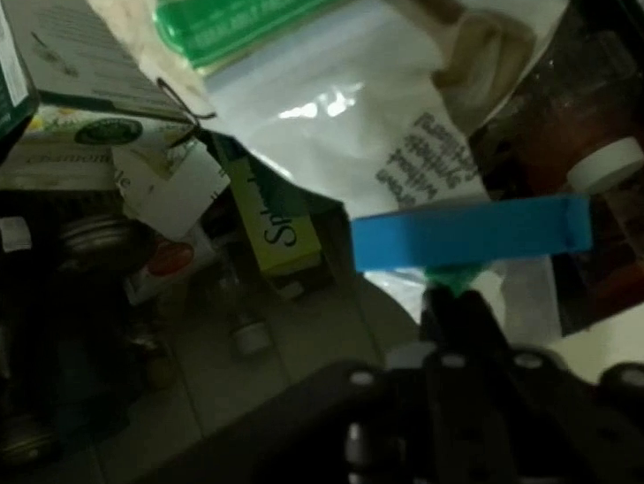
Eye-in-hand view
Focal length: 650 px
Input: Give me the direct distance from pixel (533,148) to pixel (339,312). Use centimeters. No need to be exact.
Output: About 19 centimeters apart.
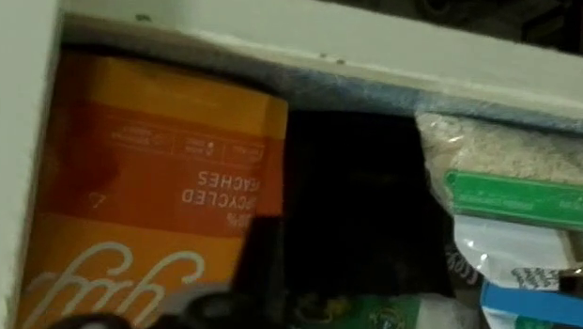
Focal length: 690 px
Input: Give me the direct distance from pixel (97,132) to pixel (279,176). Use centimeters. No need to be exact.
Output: About 9 centimeters apart.
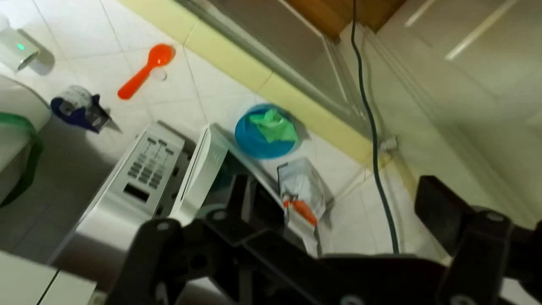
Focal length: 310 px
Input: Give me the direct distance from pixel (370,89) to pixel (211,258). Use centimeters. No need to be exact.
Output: About 103 centimeters apart.
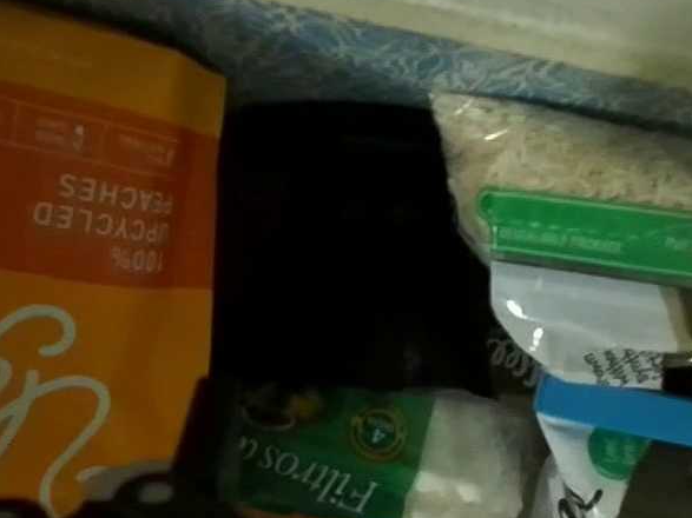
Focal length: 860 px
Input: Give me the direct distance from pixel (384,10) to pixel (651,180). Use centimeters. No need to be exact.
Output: About 10 centimeters apart.
